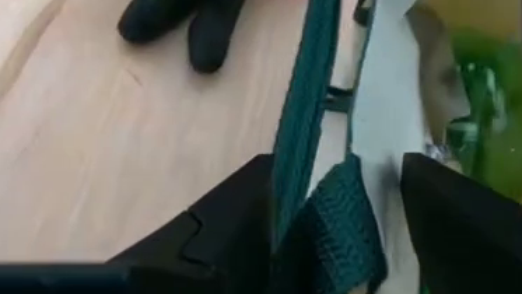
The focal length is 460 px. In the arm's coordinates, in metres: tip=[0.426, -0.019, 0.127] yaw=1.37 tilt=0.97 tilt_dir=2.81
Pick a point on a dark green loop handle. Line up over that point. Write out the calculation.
Dark green loop handle: pixel (312, 105)
Spot straight below the gripper: (338, 171)
Gap right in the picture ~ -0.006 m
Gap up in the picture ~ 0.019 m
Picture right, in the arm's axes = (cos(yaw), sin(yaw)) = (cos(1.37), sin(1.37)) = (0.199, 0.980)
Picture up, in the arm's axes = (-sin(yaw), cos(yaw)) = (-0.980, 0.199)
Move = gap right * picture right + gap up * picture up = -0.006 * (0.199, 0.980) + 0.019 * (-0.980, 0.199) = (-0.020, -0.002) m
Target = tip + move = (0.426, -0.019) + (-0.020, -0.002) = (0.406, -0.021) m
Length of the move = sqrt((-0.020)**2 + (-0.002)**2) = 0.02010 m
Lined up to begin with (within 0.02 m)? 0.02010 >= 0.02, so no
